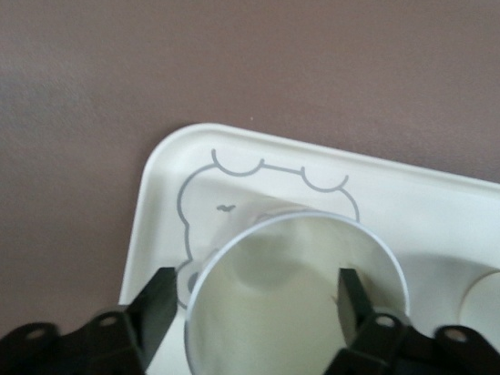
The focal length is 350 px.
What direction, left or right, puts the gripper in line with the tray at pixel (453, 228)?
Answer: right
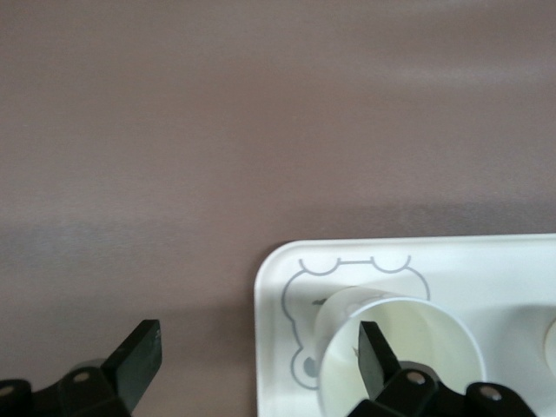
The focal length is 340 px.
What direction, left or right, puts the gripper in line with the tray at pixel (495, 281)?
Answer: right
